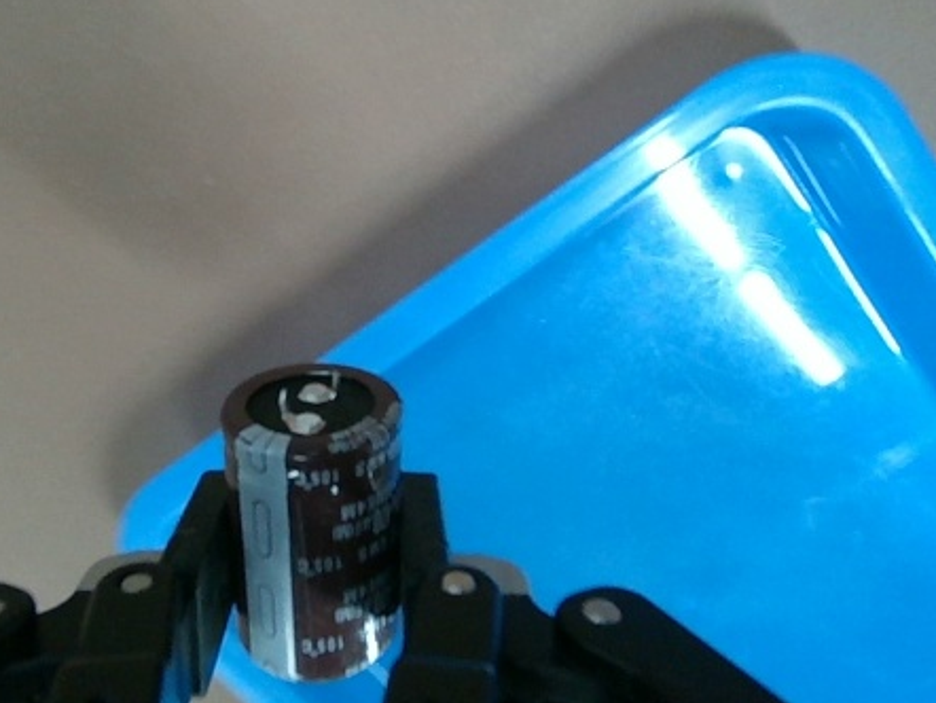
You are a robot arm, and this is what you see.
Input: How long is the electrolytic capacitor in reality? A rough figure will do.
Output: approximately 5 cm
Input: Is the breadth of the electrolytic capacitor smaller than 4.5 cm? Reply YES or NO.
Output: YES
